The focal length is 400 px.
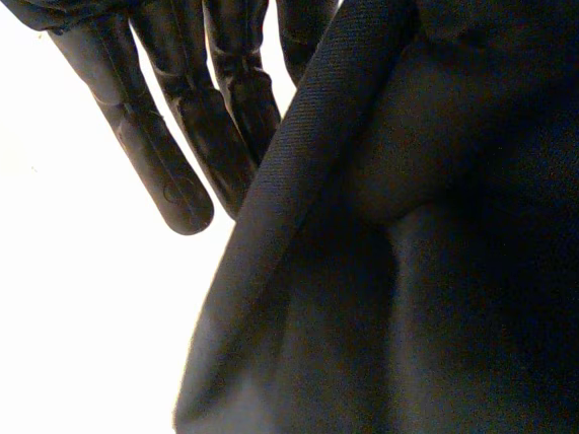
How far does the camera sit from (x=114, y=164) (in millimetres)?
514

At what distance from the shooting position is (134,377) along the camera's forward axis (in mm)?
522

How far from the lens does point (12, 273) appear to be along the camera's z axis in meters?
0.487

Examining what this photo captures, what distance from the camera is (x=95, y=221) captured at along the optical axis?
510 mm

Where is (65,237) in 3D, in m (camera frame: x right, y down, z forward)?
(-0.283, 0.026, 0.501)

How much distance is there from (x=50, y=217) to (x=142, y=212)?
4.33 inches

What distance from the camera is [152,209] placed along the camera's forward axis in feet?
1.727

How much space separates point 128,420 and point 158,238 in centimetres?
24.5

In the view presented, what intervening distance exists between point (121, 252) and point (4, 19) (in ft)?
1.019

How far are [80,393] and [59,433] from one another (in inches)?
2.17

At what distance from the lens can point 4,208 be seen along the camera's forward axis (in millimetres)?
484

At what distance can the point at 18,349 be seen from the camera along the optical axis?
0.489m

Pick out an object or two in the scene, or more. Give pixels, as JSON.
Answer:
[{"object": "shorts", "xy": [453, 283]}]

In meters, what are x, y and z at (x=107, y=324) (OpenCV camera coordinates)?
(-0.237, 0.141, 0.514)

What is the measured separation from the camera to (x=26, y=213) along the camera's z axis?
1.608 feet
